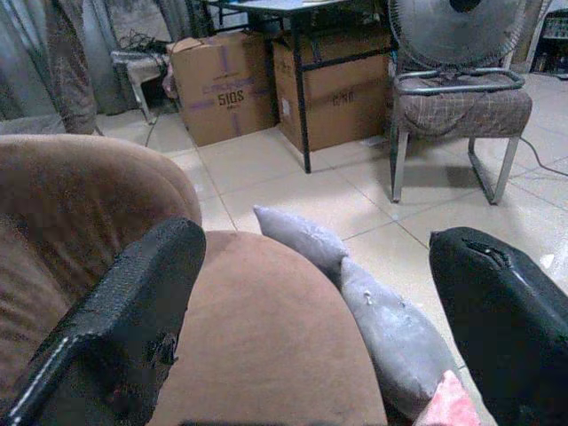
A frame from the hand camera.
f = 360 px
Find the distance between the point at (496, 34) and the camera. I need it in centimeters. 119.9 cm or so.
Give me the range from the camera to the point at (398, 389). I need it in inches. That's 21.1 in.
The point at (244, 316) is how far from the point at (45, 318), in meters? 0.338 m or so.
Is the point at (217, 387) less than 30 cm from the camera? No.
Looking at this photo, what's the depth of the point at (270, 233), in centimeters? About 84.9 cm.
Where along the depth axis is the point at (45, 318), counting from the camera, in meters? 0.615 m from the camera.
